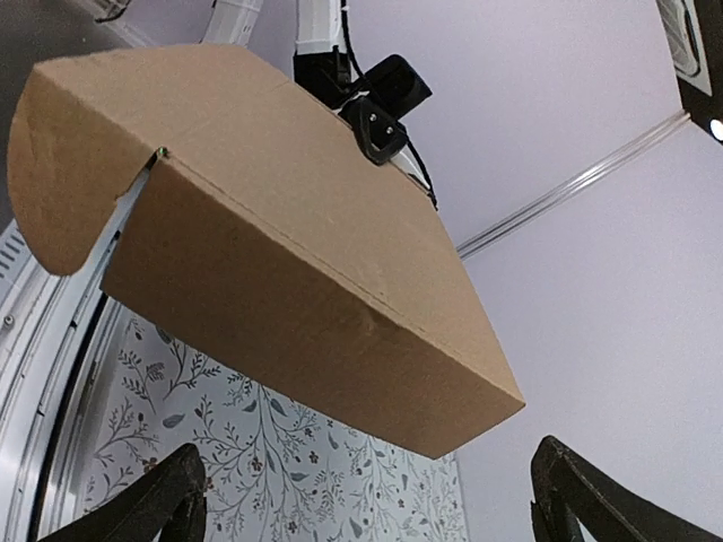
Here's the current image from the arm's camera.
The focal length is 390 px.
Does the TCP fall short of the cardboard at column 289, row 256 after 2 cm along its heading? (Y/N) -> Y
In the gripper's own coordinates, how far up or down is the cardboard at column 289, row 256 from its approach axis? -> 4.2 cm up
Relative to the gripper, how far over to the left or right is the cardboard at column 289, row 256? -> 2.3 cm to the left
